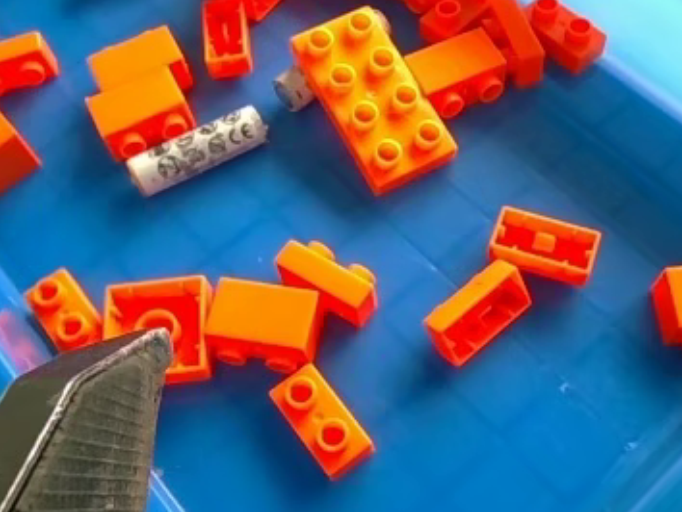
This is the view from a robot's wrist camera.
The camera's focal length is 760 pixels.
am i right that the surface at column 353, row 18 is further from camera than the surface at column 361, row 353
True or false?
true
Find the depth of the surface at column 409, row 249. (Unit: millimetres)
231 millimeters
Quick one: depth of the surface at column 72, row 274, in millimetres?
243 millimeters
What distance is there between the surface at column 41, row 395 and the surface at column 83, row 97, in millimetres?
224 millimeters
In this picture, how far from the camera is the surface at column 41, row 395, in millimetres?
73 millimeters
